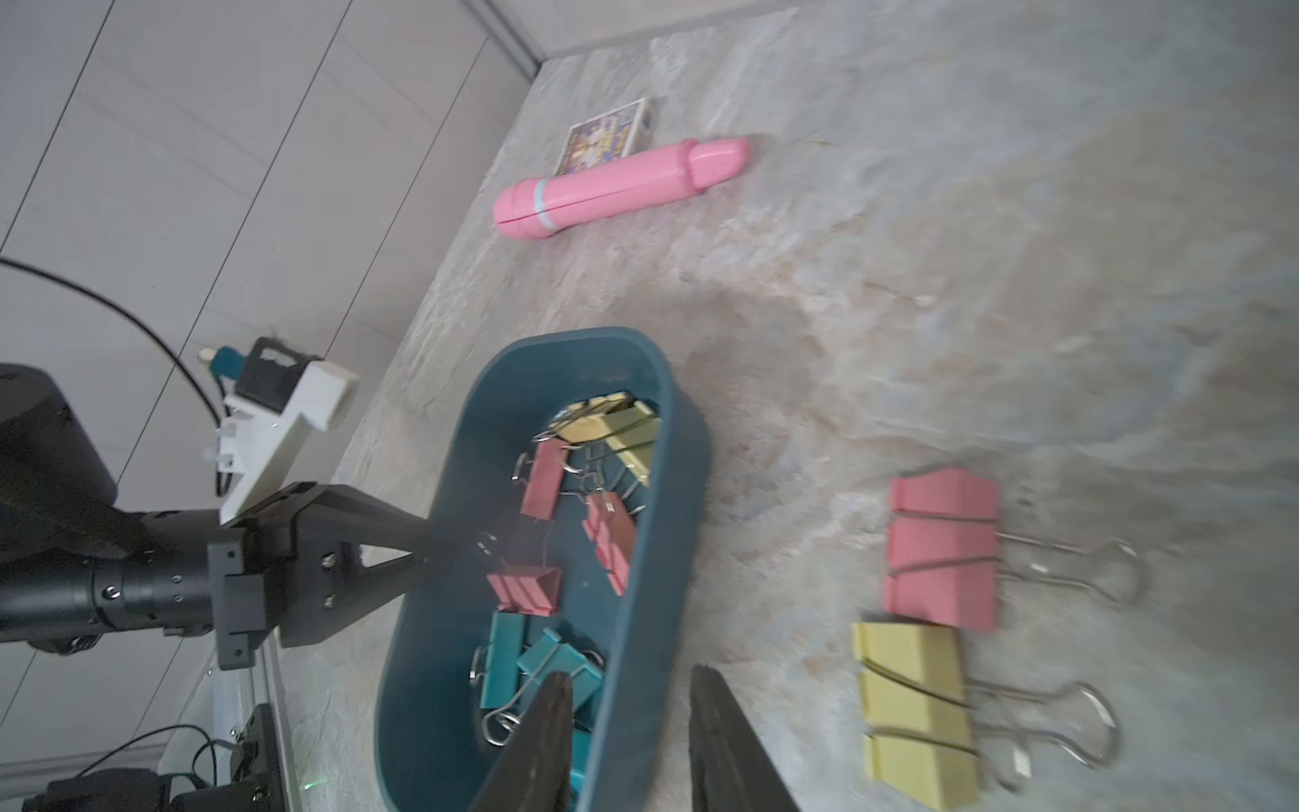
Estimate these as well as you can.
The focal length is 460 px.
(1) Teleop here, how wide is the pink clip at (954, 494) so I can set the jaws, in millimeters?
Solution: 16
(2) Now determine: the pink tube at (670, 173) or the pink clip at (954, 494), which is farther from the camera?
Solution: pink tube
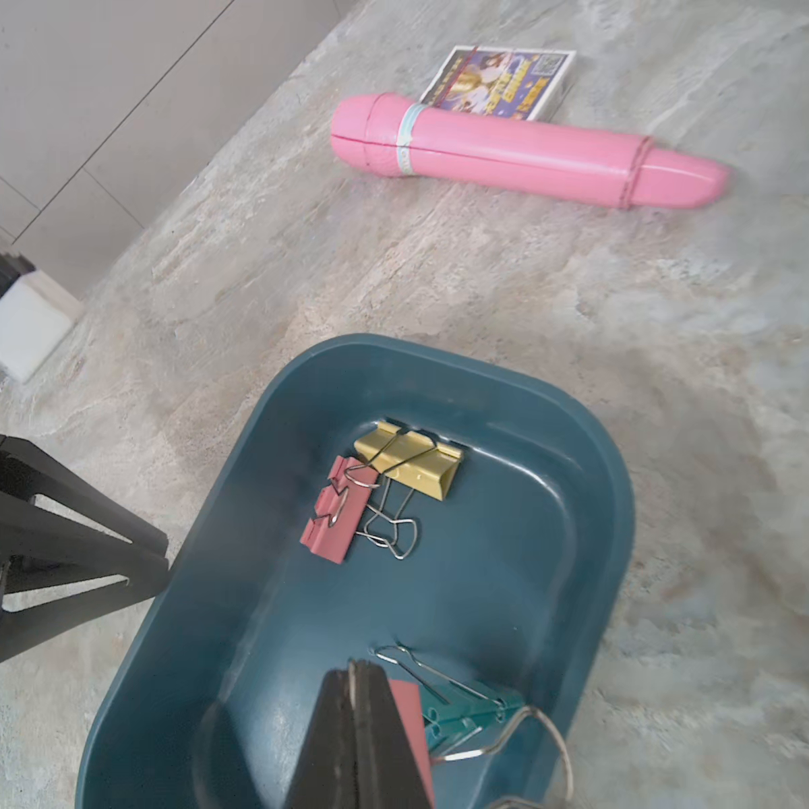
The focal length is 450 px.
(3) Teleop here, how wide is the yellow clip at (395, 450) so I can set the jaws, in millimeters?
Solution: 27
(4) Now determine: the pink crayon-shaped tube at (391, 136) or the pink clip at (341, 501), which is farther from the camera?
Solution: pink crayon-shaped tube
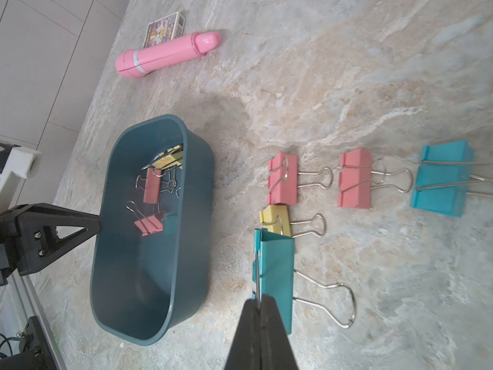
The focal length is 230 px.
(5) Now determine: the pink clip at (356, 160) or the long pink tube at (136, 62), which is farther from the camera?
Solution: long pink tube
